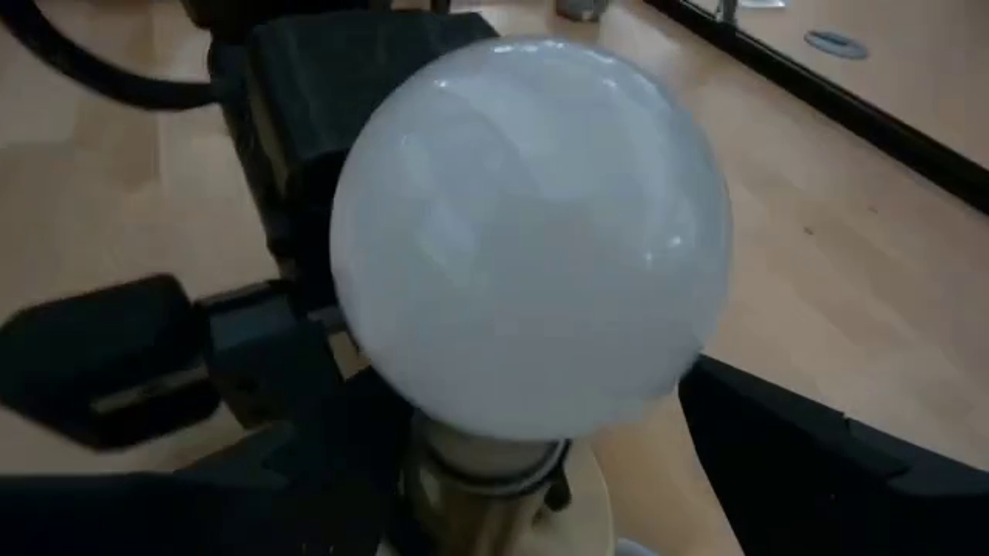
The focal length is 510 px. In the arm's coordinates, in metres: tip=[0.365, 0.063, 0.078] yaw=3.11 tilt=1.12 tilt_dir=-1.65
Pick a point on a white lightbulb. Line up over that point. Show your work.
White lightbulb: at (530, 223)
Spot straight below the gripper: (544, 366)
Offset right in the image ~ -0.012 m
Offset up in the image ~ -0.012 m (measured in the arm's xy plane; from this camera angle, the point appears above the landing spot)
Image right, in the arm's axes = (cos(yaw), sin(yaw)) = (cos(3.11), sin(3.11)) = (-1.000, 0.032)
Image up, in the arm's axes = (-sin(yaw), cos(yaw)) = (-0.032, -1.000)
Move = offset right * image right + offset up * image up = -0.012 * (-1.000, 0.032) + (-0.012) * (-0.032, -1.000) = (0.012, 0.012) m
New position = tip + move = (0.365, 0.063) + (0.012, 0.012) = (0.377, 0.075) m
Length of the move = sqrt(0.012**2 + 0.012**2) = 0.017 m
Lined up before the move (within 0.02 m)? 0.017 < 0.02, so yes
